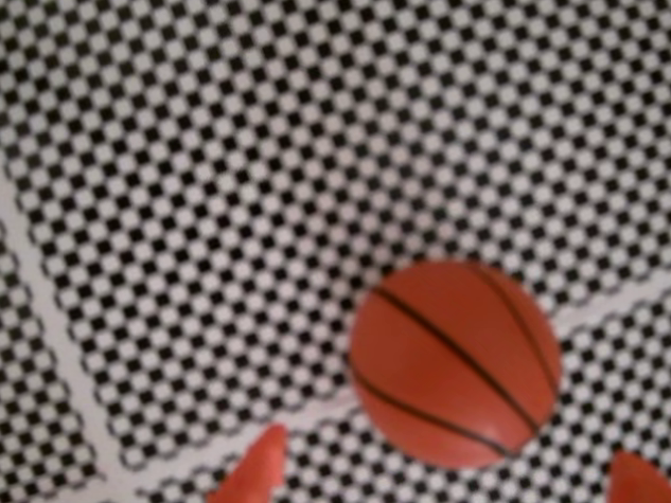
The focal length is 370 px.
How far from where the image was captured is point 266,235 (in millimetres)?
154

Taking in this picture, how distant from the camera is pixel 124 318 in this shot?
153mm

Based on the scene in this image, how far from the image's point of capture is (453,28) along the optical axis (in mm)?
150

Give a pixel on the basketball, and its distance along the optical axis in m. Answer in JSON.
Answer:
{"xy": [454, 363], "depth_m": 0.095}

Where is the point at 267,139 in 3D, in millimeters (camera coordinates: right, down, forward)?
(-28, -46, 151)

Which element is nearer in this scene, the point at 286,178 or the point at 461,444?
the point at 461,444

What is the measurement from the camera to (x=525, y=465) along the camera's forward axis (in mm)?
159

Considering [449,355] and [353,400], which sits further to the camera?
[353,400]

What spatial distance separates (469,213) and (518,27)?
0.256ft

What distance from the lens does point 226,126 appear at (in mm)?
150

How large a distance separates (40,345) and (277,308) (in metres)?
0.101

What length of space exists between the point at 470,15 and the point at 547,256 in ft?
0.341

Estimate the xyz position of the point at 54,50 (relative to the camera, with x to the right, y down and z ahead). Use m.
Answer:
(-0.115, -0.082, 0.149)

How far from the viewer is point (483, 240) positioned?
6.06 inches

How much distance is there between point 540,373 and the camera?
9.6 centimetres

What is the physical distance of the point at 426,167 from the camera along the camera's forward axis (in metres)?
0.151

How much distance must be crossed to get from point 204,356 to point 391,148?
115 mm
